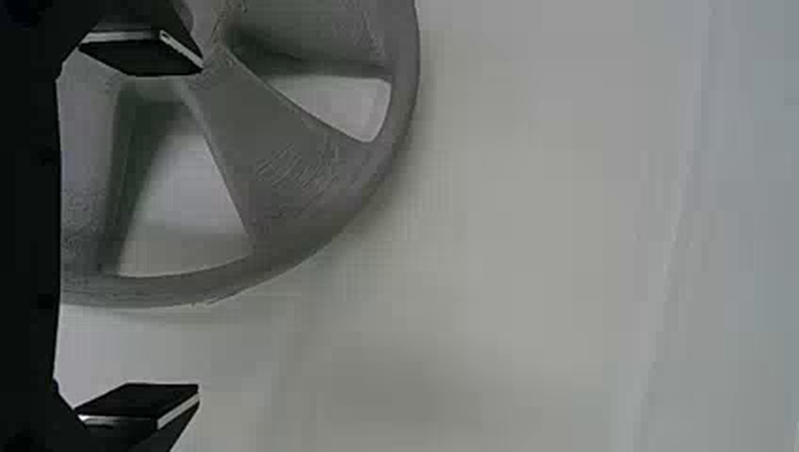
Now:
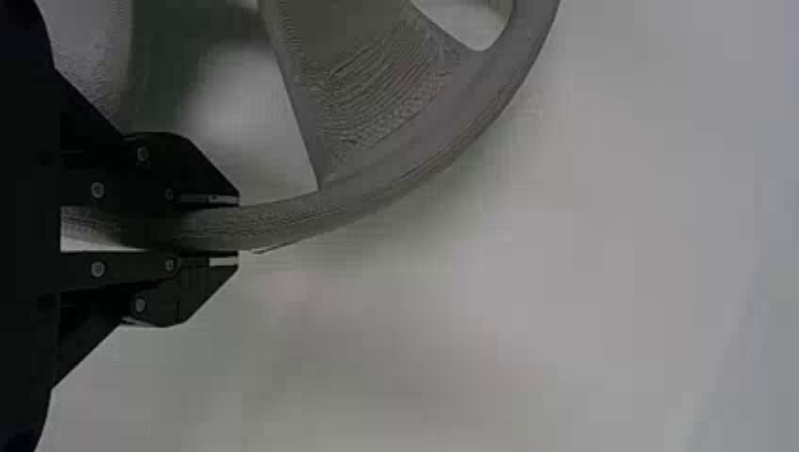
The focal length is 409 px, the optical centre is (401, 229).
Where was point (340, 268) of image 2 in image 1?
[312, 319]
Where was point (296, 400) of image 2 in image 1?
[293, 433]
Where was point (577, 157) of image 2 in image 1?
[495, 193]
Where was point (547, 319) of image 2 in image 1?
[494, 330]
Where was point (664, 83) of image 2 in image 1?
[558, 119]
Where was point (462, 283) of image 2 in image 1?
[416, 313]
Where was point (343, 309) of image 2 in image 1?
[320, 352]
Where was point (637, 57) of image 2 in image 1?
[531, 103]
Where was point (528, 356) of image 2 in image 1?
[483, 364]
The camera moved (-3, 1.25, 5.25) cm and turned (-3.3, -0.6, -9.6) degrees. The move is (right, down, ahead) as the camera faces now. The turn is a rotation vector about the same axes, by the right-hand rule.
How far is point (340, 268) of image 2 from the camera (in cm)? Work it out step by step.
In image 1: (312, 319)
Lens distortion: small
Corrected for the turn = (312, 319) rotated by (3.3, 0.6, 9.6) degrees = (306, 279)
Disparity in x = 306 - 340 = -34 px
Pixels from centre = 306 - 401 = -95 px
Depth = (focal length · move right - pixels from centre · move ahead) / disparity = (409 · (-3) - (-95) · 5.25) / (-34) = (-1227 - (-498.75)) / (-34) = -728.25 / (-34) = 21.4 cm
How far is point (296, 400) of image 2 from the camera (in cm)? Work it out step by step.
In image 1: (293, 433)
Lens distortion: small
Corrected for the turn = (293, 433) rotated by (3.3, 0.6, 9.6) degrees = (271, 384)
Disparity in x = 271 - 296 = -25 px
Pixels from centre = 271 - 401 = -130 px
Depth = (focal length · move right - pixels from centre · move ahead) / disparity = (409 · (-3) - (-130) · 5.25) / (-25) = (-1227 - (-682.5)) / (-25) = -544.5 / (-25) = 21.8 cm
